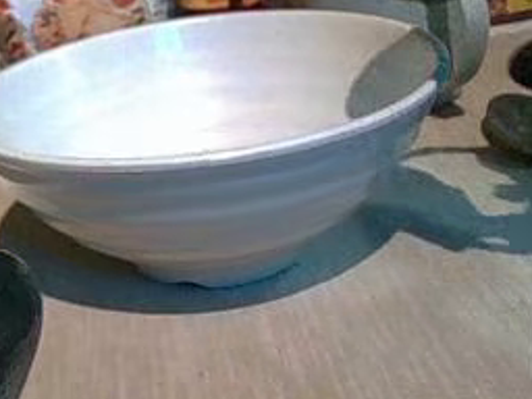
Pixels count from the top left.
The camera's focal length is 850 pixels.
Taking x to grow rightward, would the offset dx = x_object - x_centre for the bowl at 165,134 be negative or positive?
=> negative
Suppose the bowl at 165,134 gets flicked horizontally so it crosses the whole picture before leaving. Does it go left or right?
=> right
